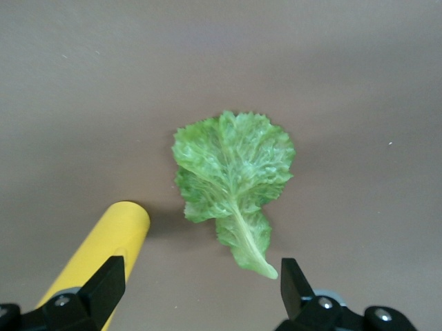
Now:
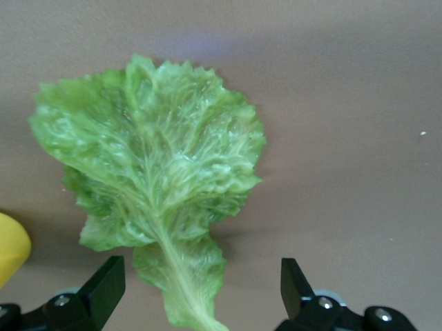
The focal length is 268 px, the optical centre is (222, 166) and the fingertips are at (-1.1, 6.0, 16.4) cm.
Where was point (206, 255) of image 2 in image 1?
[259, 224]
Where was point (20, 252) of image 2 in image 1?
[145, 227]
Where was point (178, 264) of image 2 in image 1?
[246, 227]
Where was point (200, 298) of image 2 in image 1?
[258, 250]
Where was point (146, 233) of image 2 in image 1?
[227, 209]
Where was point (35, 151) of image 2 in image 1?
[159, 164]
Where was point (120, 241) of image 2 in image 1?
[211, 214]
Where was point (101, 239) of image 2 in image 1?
[198, 215]
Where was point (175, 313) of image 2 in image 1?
[243, 259]
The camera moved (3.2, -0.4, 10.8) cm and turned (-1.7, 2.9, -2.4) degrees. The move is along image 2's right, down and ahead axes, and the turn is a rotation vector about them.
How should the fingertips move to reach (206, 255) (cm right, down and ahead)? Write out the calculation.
In image 1: (259, 224)
Lens distortion: small
With the camera's turn undone = (259, 224) rotated by (1.7, -2.9, 2.4) degrees = (243, 217)
Shift in y = 217 - 255 = -38 px
Pixels from centre = 217 - 166 = 51 px
Depth = (focal length · move down - pixels from centre · move ahead) / shift = (268 · (-0.4) - 51 · 10.8) / (-38) = (-107.2 - 550.8) / (-38) = -658 / (-38) = 17.3 cm
Right of the camera = (x - centre x) · depth / focal length = (206 - 222) · 17.3 / 268 = -1.0 cm
Down from the camera = (y - centre y) · depth / focal length = (255 - 166) · 17.3 / 268 = 5.7 cm
Offset = (right, down, depth) - fingertips = (-1.0, 5.7, 17.3) - (-1.1, 6.0, 16.4) = (0.1, -0.3, 0.9) cm
If I closed now, would that point be between the fingertips? maybe
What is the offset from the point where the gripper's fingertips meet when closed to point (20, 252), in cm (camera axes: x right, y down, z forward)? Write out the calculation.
In image 1: (145, 227)
Lens distortion: small
With the camera's turn undone = (145, 227) rotated by (1.7, -2.9, 2.4) degrees = (128, 216)
Shift in x = 128 - 20 = 108 px
Pixels from centre = 128 - 222 = -94 px
Depth = (focal length · move right - pixels from centre · move ahead) / shift = (268 · 3.2 - (-94) · 10.8) / 108 = (857.6 - (-1015.2)) / 108 = 1872.8 / 108 = 17.3 cm
Right of the camera ≈ -13.2 cm
Down from the camera ≈ 5.6 cm
Offset = (right, down, depth) - fingertips = (-13.2, 5.6, 17.3) - (-1.1, 6.0, 16.4) = (-12.1, -0.4, 0.9) cm
If I closed now, would that point be between the fingertips? no
